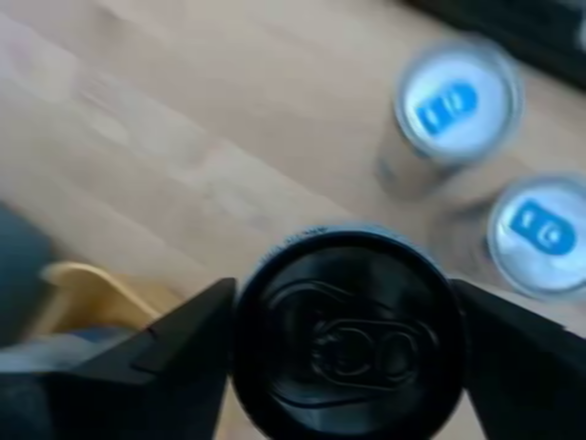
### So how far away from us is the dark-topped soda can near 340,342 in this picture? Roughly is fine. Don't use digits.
Four inches.

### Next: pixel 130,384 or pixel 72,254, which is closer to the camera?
Pixel 130,384.

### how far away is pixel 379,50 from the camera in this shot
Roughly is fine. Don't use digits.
Twelve inches.

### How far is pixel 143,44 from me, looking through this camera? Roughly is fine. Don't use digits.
Thirteen inches.

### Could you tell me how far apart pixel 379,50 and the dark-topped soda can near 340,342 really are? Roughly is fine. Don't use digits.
Eleven inches.

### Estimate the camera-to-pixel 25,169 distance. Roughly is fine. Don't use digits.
Thirteen inches.

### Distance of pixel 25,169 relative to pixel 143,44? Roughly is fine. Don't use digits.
Six inches.

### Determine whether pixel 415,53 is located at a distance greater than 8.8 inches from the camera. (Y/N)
Y.

